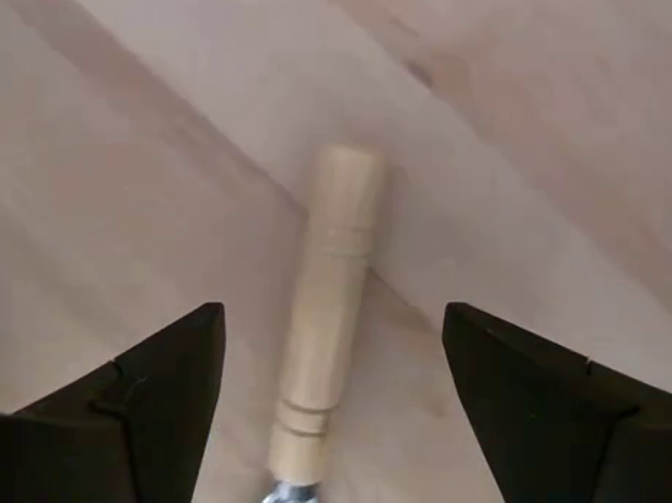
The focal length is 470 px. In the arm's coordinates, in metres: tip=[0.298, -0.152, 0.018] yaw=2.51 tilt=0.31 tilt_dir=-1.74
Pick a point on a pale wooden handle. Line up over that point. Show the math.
Pale wooden handle: pixel (351, 168)
Where the gripper would land: (341, 318)
Error right in the image ~ 0.003 m
Error up in the image ~ 0.037 m
Image right, in the arm's axes = (cos(yaw), sin(yaw)) = (cos(2.51), sin(2.51)) = (-0.807, 0.590)
Image up, in the arm's axes = (-sin(yaw), cos(yaw)) = (-0.590, -0.807)
Move = error right * image right + error up * image up = 0.003 * (-0.807, 0.590) + 0.037 * (-0.590, -0.807) = (-0.024, -0.028) m
New position = tip + move = (0.298, -0.152) + (-0.024, -0.028) = (0.274, -0.180) m
Length of the move = sqrt((-0.024)**2 + (-0.028)**2) = 0.037 m
Lined up before the move (within 0.02 m)? 0.037 >= 0.02, so no
